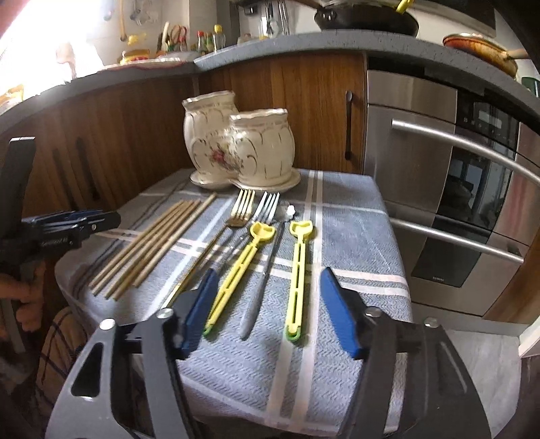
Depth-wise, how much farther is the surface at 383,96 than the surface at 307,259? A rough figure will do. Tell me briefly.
0.12 metres behind.
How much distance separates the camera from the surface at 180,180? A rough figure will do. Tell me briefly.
It's roughly 0.39 metres from the lens.
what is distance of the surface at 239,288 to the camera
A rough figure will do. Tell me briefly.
It's 0.16 metres away.
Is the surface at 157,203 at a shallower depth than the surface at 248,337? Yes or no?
No
